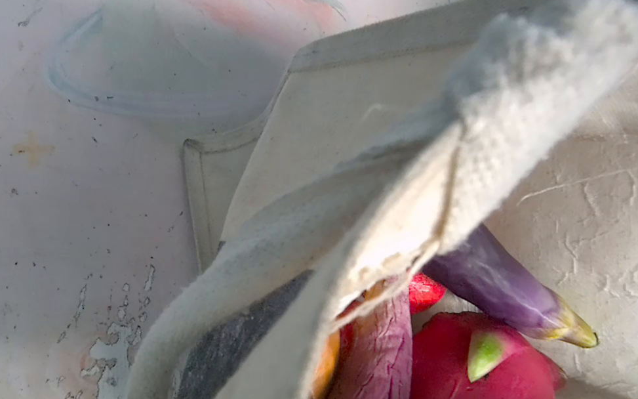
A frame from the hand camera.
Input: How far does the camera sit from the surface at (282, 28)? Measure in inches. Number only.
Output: 16.2
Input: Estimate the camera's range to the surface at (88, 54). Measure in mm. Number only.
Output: 304
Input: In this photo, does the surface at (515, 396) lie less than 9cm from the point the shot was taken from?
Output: no
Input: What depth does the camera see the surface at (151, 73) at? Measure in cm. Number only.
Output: 32.5
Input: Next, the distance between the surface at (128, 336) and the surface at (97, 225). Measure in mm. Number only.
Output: 71
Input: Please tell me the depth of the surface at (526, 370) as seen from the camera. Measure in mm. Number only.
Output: 221
